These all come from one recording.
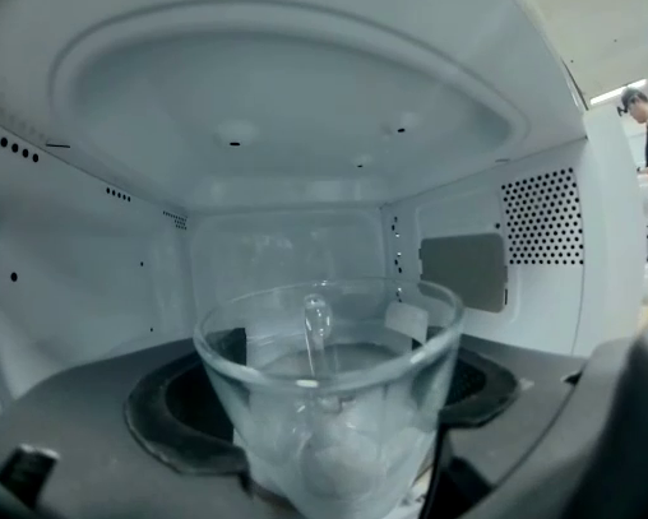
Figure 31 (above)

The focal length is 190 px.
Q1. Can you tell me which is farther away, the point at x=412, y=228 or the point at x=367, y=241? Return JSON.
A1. {"answer": "point at x=367, y=241"}

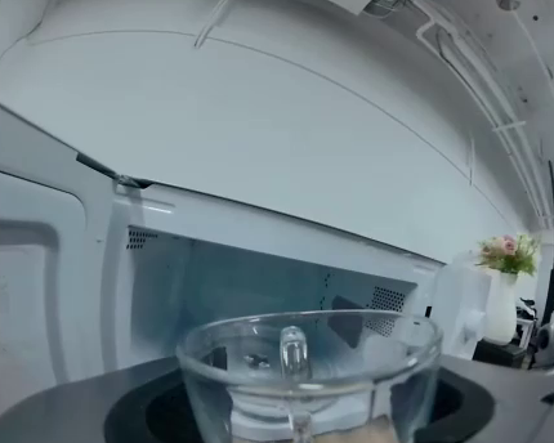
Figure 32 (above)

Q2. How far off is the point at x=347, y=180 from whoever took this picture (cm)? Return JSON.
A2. {"answer_cm": 111.0}

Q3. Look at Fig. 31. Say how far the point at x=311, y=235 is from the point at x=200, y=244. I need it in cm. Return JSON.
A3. {"answer_cm": 14.8}

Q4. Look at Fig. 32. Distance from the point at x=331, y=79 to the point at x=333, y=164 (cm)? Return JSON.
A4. {"answer_cm": 66.3}

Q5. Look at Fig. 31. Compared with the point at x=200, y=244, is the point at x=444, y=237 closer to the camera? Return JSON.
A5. {"answer": true}

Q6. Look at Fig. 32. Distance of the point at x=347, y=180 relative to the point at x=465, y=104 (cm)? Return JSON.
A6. {"answer_cm": 260.2}

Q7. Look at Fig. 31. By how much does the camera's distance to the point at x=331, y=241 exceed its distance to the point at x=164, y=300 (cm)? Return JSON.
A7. {"answer_cm": 9.6}

